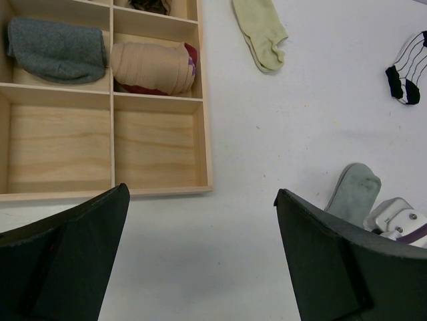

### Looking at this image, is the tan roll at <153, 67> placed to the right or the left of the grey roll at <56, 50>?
right

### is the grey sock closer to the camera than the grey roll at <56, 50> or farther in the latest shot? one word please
farther

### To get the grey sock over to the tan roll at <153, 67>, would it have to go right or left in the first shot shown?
left

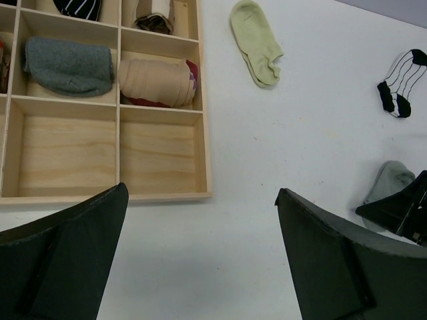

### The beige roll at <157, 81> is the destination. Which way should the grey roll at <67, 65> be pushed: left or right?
right

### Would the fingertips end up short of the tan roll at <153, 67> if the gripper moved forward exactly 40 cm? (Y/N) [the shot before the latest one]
N

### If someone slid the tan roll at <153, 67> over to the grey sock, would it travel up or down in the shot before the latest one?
down

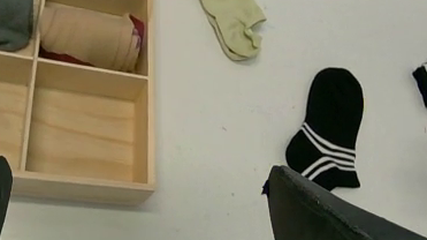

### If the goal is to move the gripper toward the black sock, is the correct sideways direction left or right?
right

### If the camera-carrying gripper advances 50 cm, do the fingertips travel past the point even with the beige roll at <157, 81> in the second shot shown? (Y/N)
Y

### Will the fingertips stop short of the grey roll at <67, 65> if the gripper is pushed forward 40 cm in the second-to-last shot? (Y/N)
N

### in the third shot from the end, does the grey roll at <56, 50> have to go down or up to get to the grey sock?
down

